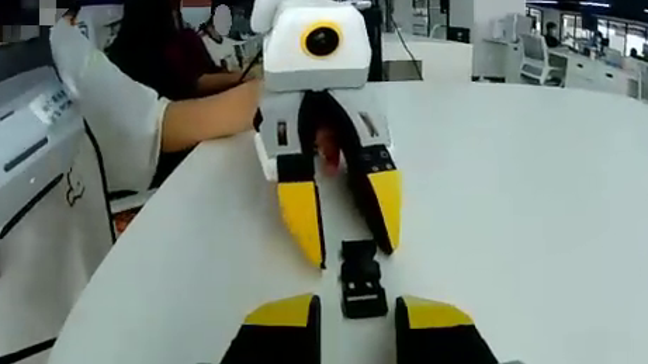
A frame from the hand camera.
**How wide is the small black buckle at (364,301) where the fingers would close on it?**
About 1.9 cm.

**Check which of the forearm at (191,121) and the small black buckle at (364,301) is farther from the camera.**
The forearm.

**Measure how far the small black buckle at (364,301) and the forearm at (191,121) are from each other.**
About 32.2 cm.

